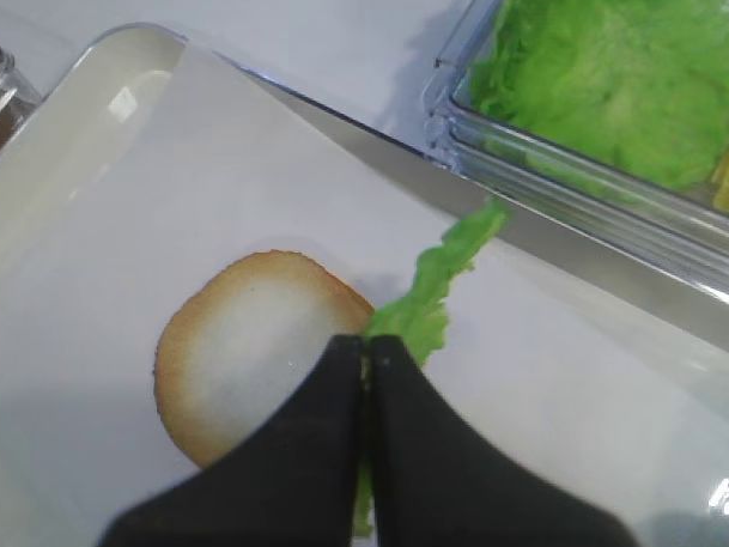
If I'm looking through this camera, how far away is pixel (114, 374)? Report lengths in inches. 11
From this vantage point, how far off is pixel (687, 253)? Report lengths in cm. 21
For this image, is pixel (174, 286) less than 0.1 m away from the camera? No
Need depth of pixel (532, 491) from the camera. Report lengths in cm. 6
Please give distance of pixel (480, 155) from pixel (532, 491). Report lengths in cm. 18
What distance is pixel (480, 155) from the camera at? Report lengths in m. 0.23
